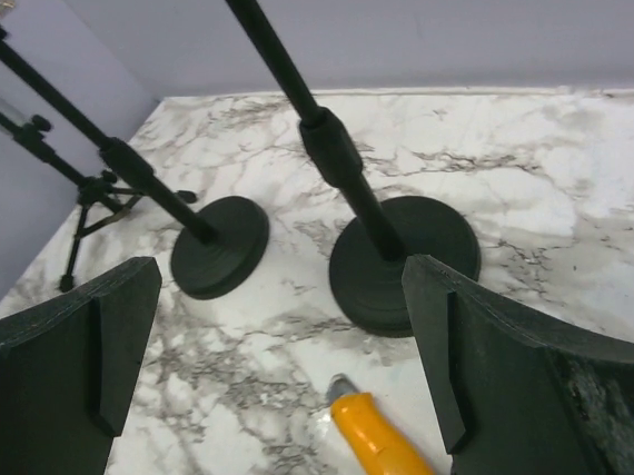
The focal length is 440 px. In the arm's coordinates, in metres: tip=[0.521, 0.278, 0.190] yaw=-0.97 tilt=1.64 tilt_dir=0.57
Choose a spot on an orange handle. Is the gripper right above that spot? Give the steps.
Orange handle: at (378, 442)
Where the gripper would land: (415, 419)
Error right in the picture ≈ -0.019 m
Error up in the picture ≈ -0.014 m
Picture right, in the arm's axes = (cos(yaw), sin(yaw)) = (cos(-0.97), sin(-0.97)) = (0.565, -0.825)
Picture up, in the arm's axes = (-sin(yaw), cos(yaw)) = (0.825, 0.565)
Move = error right × picture right + error up × picture up = -0.019 × (0.565, -0.825) + (-0.014) × (0.825, 0.565) = (-0.022, 0.008) m
Goal = tip + move = (0.521, 0.278) + (-0.022, 0.008) = (0.499, 0.286) m
Length of the move = √((-0.022)² + 0.008²) = 0.023 m
Lined up (within 0.02 m)? 0.023 ≥ 0.02, so no
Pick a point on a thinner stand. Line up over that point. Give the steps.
Thinner stand: at (223, 247)
Where the gripper would land: (415, 419)
Error right in the picture ≈ -0.140 m
Error up in the picture ≈ 0.167 m
Picture right, in the arm's axes = (cos(yaw), sin(yaw)) = (cos(-0.97), sin(-0.97)) = (0.565, -0.825)
Picture up, in the arm's axes = (-sin(yaw), cos(yaw)) = (0.825, 0.565)
Move = error right × picture right + error up × picture up = -0.140 × (0.565, -0.825) + 0.167 × (0.825, 0.565) = (0.059, 0.210) m
Goal = tip + move = (0.521, 0.278) + (0.059, 0.210) = (0.580, 0.488) m
Length of the move = √(0.059² + 0.210²) = 0.218 m
Lined up to begin with (within 0.02 m)? 0.218 ≥ 0.02, so no
